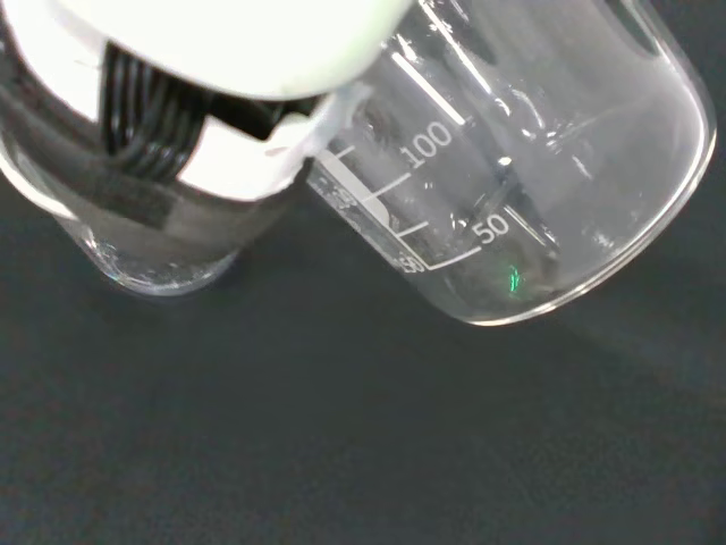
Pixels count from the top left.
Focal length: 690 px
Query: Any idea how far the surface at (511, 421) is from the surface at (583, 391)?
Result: 1.4 inches.
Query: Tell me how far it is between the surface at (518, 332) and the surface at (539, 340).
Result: 0.4 inches.
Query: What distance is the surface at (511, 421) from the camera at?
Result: 11.3 inches.
